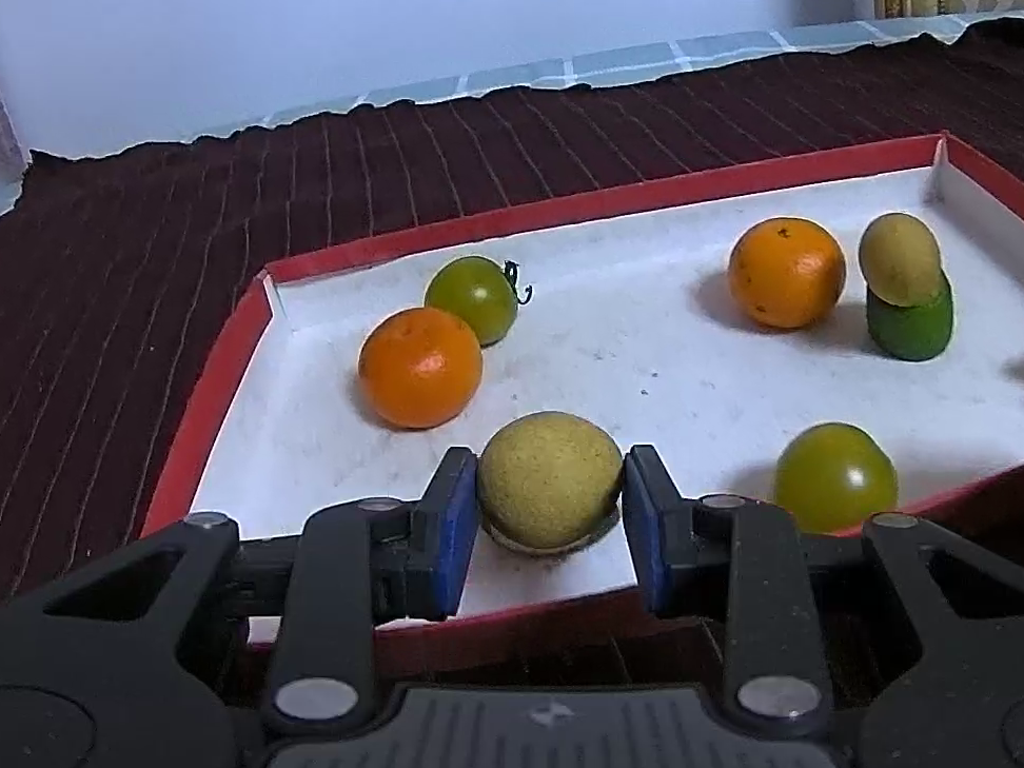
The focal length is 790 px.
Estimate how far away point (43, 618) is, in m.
0.064
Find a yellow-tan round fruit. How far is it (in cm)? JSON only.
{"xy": [550, 489], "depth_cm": 13.7}
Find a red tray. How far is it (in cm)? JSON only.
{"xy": [211, 410], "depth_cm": 25.3}
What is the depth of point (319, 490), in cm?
25.0
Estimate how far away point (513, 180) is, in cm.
44.1
